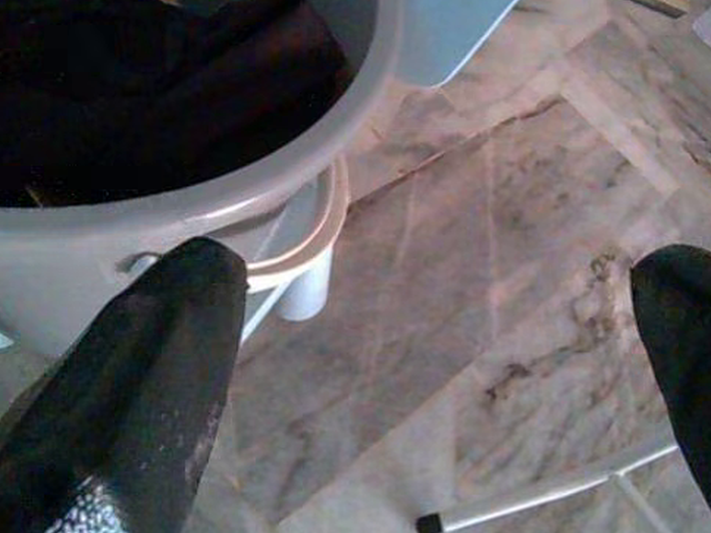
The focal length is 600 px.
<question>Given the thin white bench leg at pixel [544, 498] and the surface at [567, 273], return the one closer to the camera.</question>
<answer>the thin white bench leg at pixel [544, 498]</answer>
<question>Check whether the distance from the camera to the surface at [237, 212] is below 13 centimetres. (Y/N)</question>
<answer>N</answer>
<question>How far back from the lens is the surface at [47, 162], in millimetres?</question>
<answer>241 millimetres</answer>
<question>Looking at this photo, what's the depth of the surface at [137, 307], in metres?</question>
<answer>0.07 metres</answer>
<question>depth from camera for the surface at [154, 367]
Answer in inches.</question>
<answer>3 inches</answer>
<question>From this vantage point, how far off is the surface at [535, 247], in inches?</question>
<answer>37 inches</answer>
